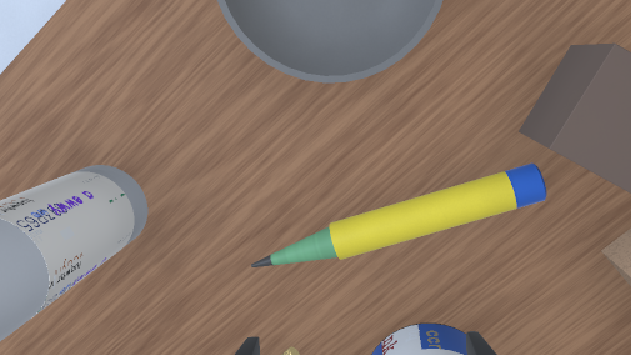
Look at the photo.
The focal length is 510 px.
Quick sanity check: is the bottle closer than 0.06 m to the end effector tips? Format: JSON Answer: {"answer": false}
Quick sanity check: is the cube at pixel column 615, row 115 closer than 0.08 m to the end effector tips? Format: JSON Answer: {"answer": false}
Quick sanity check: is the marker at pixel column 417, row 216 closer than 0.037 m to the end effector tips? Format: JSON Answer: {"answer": false}
